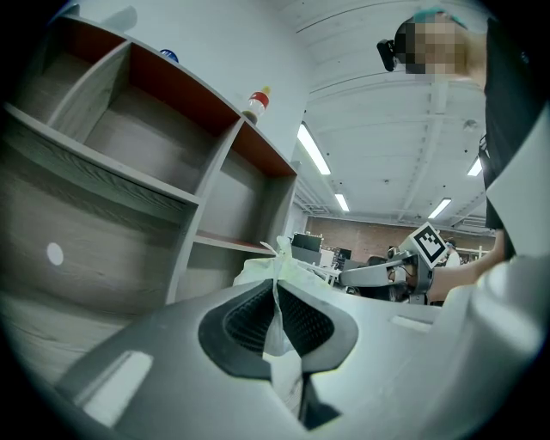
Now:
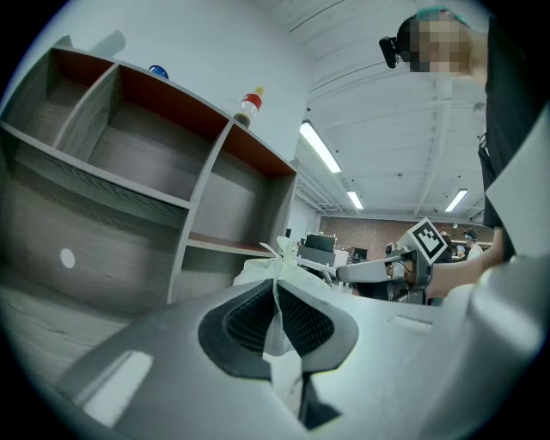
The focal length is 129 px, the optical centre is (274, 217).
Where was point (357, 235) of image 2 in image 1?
[342, 236]
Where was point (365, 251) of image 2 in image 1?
[349, 252]
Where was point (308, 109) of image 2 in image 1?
[304, 111]
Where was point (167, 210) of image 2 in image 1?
[167, 204]
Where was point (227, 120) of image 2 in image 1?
[238, 117]
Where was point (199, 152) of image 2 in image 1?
[203, 146]
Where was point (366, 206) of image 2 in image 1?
[352, 209]
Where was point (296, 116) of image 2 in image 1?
[296, 117]
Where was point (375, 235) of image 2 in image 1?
[359, 237]
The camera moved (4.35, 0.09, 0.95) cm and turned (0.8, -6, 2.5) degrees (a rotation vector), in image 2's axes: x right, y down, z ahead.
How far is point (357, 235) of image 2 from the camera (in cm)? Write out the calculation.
Match in image 1: (342, 236)
Lens distortion: too large to triangulate
Depth by eye ≈ 432.6 cm
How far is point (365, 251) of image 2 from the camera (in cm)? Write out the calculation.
Match in image 1: (349, 252)
Lens distortion: too large to triangulate
Depth by eye ≈ 359.8 cm
